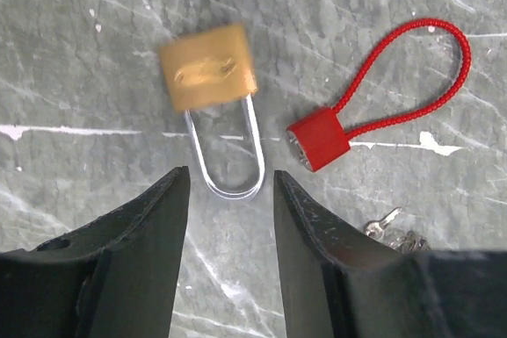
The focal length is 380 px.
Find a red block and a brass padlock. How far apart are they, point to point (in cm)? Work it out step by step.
Red block: at (316, 133), depth: about 24.6 cm
Brass padlock: at (207, 60), depth: about 23.5 cm
Offset across the image: about 8.3 cm
Depth offset = 24.6 - 23.5 = 1.1 cm
Straight-line distance = sqrt(offset across the image^2 + depth offset^2) = sqrt(8.3^2 + 1.1^2) = 8.4 cm
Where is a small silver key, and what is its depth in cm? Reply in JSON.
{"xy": [375, 226], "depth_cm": 27.4}
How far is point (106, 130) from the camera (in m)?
0.26
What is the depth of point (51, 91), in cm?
25.5
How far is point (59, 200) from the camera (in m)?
0.26
